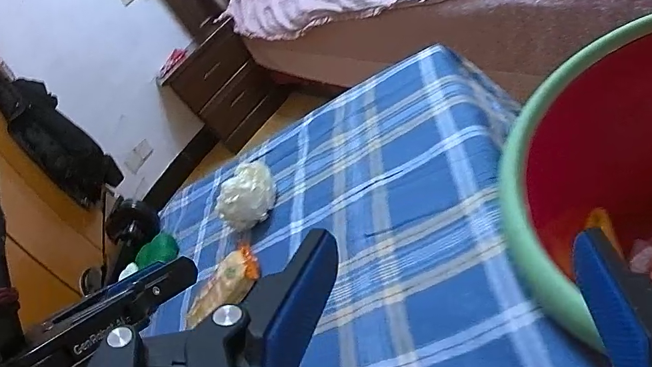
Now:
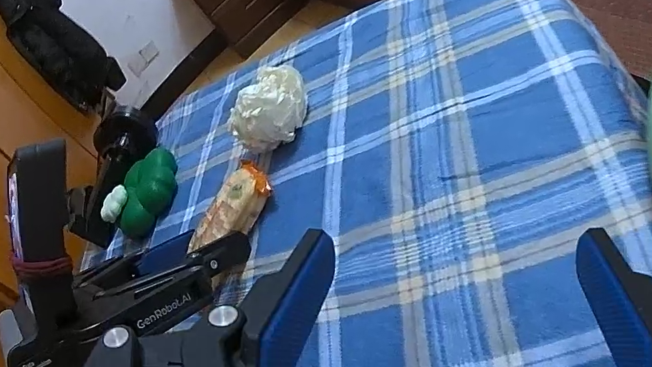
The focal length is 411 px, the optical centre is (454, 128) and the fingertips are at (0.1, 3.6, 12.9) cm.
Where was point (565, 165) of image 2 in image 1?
[449, 216]
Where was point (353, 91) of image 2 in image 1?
[308, 178]
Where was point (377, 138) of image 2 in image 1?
[325, 211]
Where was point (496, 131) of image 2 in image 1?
[405, 197]
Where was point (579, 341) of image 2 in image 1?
[456, 339]
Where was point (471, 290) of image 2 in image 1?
[383, 311]
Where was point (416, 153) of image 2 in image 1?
[350, 220]
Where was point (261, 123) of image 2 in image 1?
[239, 206]
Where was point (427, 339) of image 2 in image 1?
[354, 348]
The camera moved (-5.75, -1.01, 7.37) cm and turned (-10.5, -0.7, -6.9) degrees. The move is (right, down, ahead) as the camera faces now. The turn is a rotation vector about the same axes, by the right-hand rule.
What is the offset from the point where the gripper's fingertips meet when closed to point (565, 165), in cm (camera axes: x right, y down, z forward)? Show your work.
Match in image 1: (449, 216)
Lens distortion: small
With the camera's turn undone = (449, 216) rotated by (10.5, 0.7, 6.9) degrees = (448, 139)
Parallax in x = 448 − 565 = -117 px
Pixels from centre = 448 − 454 = -6 px
Depth = (focal length × move right − pixels from centre × move ahead) / parallax = (411 × (-5.75) − (-6) × 7.37) / (-117) = (-2363.25 − (-44.22)) / (-117) = -2319.03 / (-117) = 19.8 cm
Right of the camera ≈ 5.5 cm
Down from the camera ≈ 1.9 cm
From the fingertips = (right, down, depth) − fingertips = (5.5, 1.9, 19.8) − (0.1, 3.6, 12.9) = (5.4, -1.7, 6.9) cm
If I closed now, would that point be between the fingertips? no
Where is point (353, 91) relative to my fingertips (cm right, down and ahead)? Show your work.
Match in image 1: (308, 178)
Lens distortion: too large to triangulate
Depth ≈ 29.3 cm
Right of the camera ≈ -7.4 cm
Down from the camera ≈ -2.7 cm
From the fingertips = (right, down, depth) − fingertips = (-7.4, -2.7, 29.3) − (0.1, 3.6, 12.9) = (-7.5, -6.3, 16.4) cm
If I closed now, would that point be between the fingertips? no
